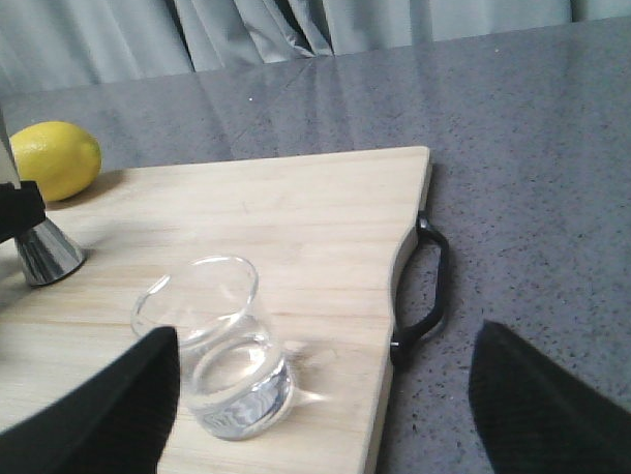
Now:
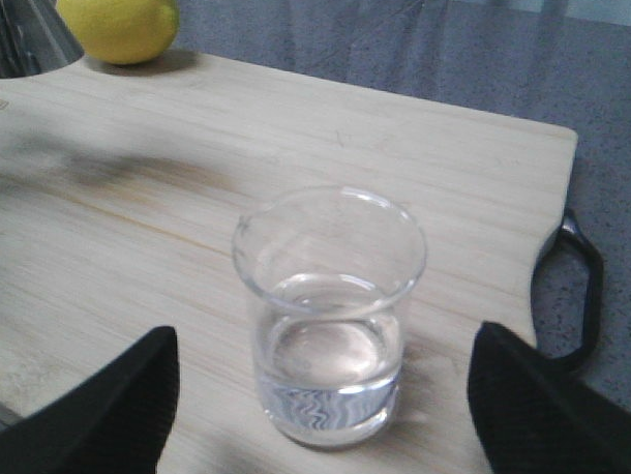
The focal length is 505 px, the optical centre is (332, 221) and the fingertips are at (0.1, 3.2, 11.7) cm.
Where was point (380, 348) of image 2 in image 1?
[264, 352]
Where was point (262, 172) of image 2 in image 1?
[186, 253]
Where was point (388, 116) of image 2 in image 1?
[282, 177]
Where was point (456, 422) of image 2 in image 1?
[336, 391]
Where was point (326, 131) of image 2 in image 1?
[234, 205]
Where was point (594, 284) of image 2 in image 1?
[441, 263]
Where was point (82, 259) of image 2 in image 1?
[57, 363]
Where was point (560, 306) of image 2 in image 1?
[425, 287]
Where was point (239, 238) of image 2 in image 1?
[136, 313]
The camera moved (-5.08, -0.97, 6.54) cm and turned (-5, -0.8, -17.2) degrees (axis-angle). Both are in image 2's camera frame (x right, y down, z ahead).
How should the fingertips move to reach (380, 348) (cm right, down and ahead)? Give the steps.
Same point in image 1: (264, 352)
Lens distortion: small
Corrected for the turn = (264, 352) rotated by (5, 0.8, 17.2) degrees = (244, 282)
Parallax in x = 244 − 380 = -136 px
Pixels from centre = 244 − 332 = -88 px
Depth = (focal length × move right − pixels from centre × move ahead) / parallax = (505 × (-5.08) − (-88) × 6.54) / (-136) = (-2565.4 − (-575.52)) / (-136) = -1989.88 / (-136) = 14.6 cm
Right of the camera = (x − centre x) × depth / focal length = (380 − 332) × 14.6 / 505 = 1.4 cm
Down from the camera = (y − centre y) × depth / focal length = (348 − 221) × 14.6 / 505 = 3.7 cm
Offset = (right, down, depth) − fingertips = (1.4, 3.7, 14.6) − (0.1, 3.2, 11.7) = (1.3, 0.5, 2.9) cm
Between the fingers? no
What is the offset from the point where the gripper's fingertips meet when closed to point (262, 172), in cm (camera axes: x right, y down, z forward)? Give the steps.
Same point in image 1: (186, 253)
Lens distortion: small
Corrected for the turn = (186, 253) rotated by (5, 0.8, 17.2) degrees = (197, 166)
Parallax in x = 197 − 262 = -65 px
Pixels from centre = 197 − 332 = -135 px
Depth = (focal length × move right − pixels from centre × move ahead) / parallax = (505 × (-5.08) − (-135) × 6.54) / (-65) = (-2565.4 − (-882.9)) / (-65) = -1682.5 / (-65) = 25.9 cm
Right of the camera = (x − centre x) × depth / focal length = (262 − 332) × 25.9 / 505 = -3.6 cm
Down from the camera = (y − centre y) × depth / focal length = (172 − 221) × 25.9 / 505 = -2.5 cm
Offset = (right, down, depth) − fingertips = (-3.6, -2.5, 25.9) − (0.1, 3.2, 11.7) = (-3.7, -5.7, 14.2) cm
Between the fingers? no
